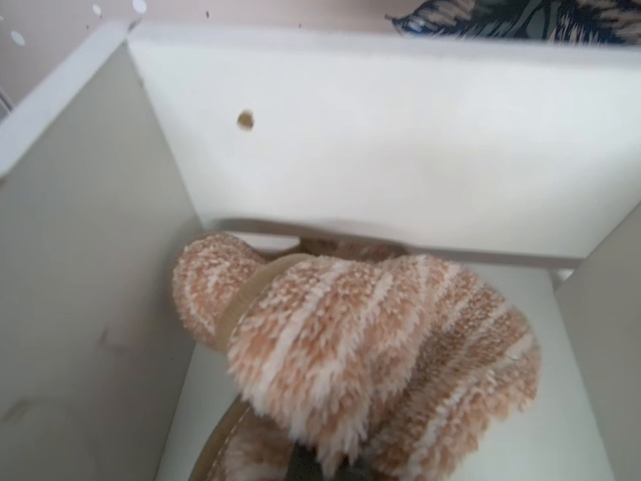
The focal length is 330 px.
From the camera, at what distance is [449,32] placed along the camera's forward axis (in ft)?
1.08

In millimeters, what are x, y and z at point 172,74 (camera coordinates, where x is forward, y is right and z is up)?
(104, -46, 48)

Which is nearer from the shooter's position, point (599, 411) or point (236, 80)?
point (236, 80)

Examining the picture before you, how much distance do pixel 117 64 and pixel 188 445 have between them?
0.13 metres

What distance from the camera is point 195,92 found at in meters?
0.11

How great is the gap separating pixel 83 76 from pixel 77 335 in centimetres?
6.3

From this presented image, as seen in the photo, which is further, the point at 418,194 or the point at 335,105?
the point at 418,194

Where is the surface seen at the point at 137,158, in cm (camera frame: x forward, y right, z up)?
(10.9, -5.8, 2.5)

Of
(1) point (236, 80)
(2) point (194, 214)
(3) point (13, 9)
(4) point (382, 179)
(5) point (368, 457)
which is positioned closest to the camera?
(5) point (368, 457)

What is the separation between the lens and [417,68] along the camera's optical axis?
0.10 meters

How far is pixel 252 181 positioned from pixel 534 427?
0.15 m

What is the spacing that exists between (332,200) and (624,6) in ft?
1.22

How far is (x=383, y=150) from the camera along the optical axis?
0.386 feet

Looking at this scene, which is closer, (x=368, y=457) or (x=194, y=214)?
(x=368, y=457)

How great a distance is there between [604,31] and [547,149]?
0.33 m

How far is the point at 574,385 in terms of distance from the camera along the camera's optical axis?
5.72 inches

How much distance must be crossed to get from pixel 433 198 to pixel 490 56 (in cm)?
5.1

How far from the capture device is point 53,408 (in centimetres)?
8.3

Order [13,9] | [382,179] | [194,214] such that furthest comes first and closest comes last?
[13,9] → [194,214] → [382,179]

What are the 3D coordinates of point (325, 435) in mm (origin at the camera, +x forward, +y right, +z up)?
(70, 1, -38)

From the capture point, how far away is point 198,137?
121 mm

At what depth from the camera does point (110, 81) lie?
94mm

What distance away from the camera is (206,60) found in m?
0.10
